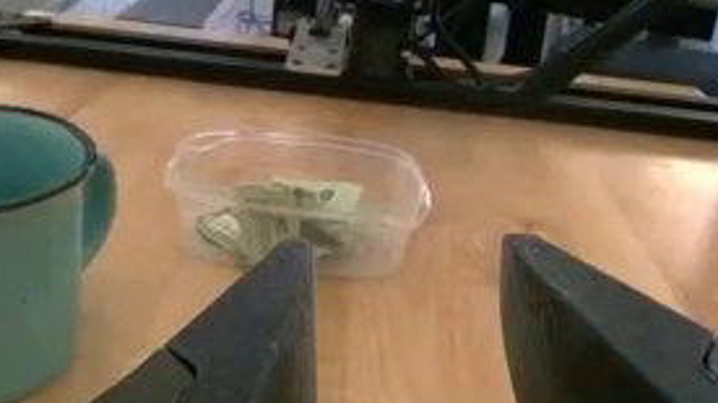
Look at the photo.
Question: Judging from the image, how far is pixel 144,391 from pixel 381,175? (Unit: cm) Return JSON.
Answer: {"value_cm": 45.8}

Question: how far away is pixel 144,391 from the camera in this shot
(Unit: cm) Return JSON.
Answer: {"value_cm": 6.8}

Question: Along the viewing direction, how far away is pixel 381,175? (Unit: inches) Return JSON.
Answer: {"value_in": 20.6}

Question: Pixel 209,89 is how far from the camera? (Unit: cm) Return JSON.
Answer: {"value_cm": 74.4}

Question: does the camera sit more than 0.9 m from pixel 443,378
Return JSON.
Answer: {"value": false}

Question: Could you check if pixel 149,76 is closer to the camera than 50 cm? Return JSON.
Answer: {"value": false}

